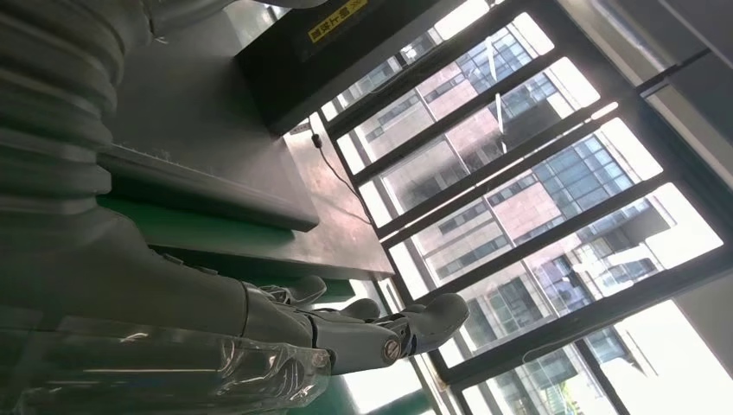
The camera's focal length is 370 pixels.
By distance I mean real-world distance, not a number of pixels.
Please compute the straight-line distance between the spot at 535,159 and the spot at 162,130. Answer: 2755 mm
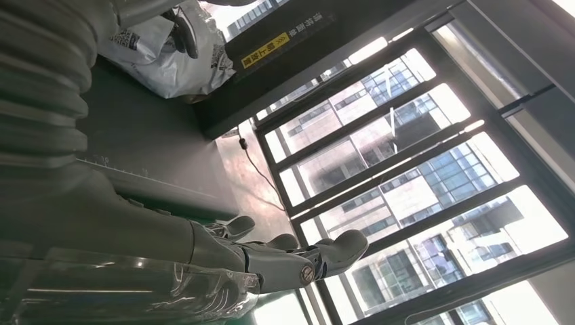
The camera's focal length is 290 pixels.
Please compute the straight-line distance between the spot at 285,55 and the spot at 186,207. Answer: 281 mm
